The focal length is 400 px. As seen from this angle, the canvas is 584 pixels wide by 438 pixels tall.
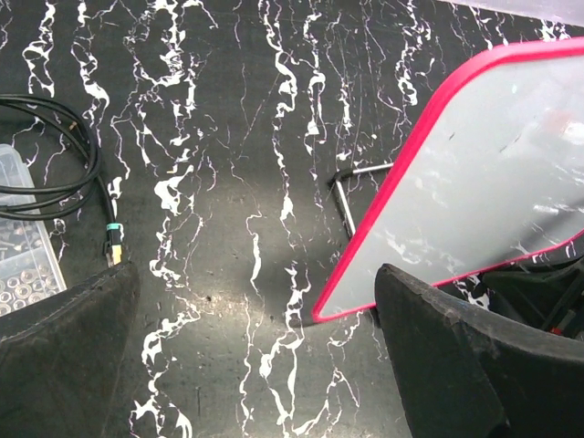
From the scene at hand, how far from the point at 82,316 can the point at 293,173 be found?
35.6 cm

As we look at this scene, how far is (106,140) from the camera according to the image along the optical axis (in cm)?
39.1

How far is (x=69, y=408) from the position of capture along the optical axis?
92 mm

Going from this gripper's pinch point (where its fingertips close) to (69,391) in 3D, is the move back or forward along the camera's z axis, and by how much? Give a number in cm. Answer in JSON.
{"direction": "back", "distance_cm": 5.7}

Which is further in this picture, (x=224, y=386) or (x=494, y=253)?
(x=494, y=253)

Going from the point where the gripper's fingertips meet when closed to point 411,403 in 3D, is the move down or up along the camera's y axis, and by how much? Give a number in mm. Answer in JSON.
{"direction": "down", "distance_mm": 35}

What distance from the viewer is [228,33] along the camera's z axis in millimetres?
482

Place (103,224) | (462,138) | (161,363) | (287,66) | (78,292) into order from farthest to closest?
(287,66) > (103,224) > (161,363) > (462,138) > (78,292)

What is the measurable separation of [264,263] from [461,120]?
25.6 cm

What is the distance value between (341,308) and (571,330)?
0.711 feet

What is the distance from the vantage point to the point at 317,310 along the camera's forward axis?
1.055ft

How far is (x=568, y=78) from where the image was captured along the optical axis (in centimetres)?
18.6

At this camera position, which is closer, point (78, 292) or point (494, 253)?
point (78, 292)

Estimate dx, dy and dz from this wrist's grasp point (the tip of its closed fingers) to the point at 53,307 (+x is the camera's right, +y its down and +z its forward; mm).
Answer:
(-45, 3, -56)

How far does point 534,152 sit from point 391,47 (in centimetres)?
37.2

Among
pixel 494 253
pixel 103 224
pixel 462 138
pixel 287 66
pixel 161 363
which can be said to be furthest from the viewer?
pixel 287 66

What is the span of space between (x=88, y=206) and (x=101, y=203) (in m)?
0.01

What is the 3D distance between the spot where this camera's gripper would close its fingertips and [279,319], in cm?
24.8

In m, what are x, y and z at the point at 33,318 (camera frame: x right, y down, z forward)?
(-0.059, 0.023, 0.085)

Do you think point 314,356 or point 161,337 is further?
point 314,356

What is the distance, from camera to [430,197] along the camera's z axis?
9.00 inches

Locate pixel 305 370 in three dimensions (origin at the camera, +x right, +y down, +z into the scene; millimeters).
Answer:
(12, 144, 375)

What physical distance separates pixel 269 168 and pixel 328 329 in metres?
0.18

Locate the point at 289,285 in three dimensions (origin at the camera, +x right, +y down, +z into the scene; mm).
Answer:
(-3, 67, 398)

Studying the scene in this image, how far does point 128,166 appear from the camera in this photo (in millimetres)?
388

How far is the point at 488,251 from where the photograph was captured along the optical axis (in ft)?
1.25

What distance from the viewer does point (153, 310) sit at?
0.35 m
